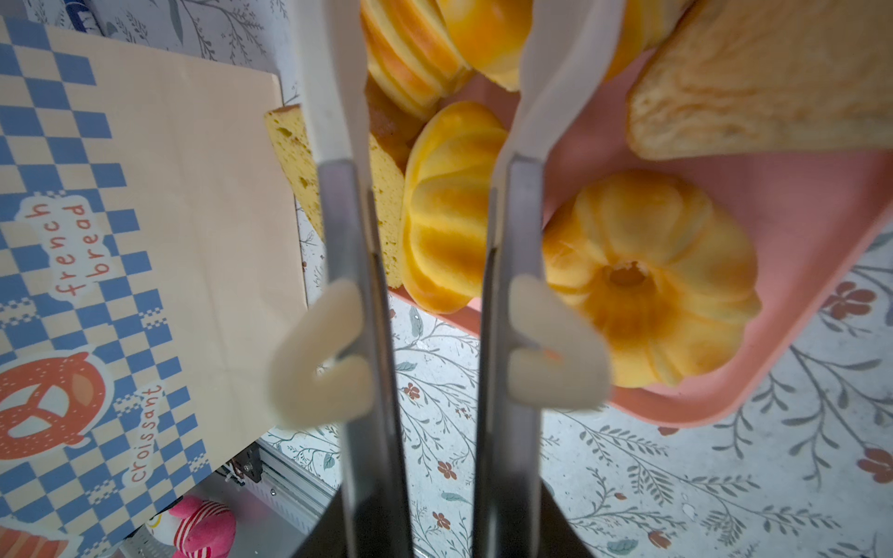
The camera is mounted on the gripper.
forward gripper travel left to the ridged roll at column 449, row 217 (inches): 2.3
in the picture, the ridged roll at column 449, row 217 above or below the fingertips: above
